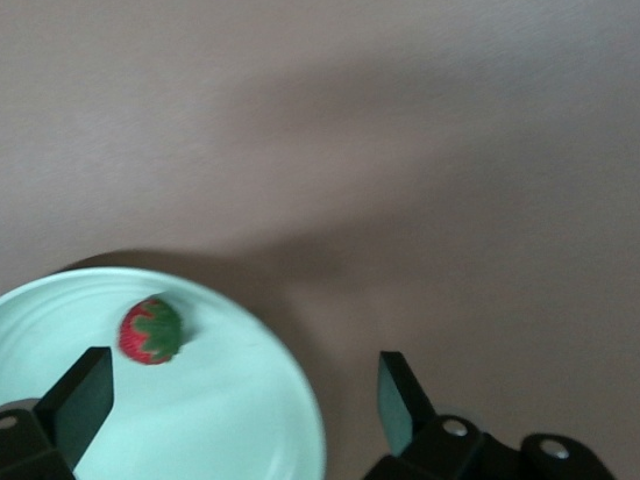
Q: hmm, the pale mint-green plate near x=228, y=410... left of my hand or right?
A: Left.
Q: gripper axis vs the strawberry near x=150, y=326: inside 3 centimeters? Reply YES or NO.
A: NO.
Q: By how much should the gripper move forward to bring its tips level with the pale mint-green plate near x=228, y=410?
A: 0.072 meters.
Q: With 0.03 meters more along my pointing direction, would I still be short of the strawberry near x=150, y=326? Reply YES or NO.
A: YES.
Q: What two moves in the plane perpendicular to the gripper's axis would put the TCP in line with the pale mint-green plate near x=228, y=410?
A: Left 0.015 meters, then down 0.054 meters.
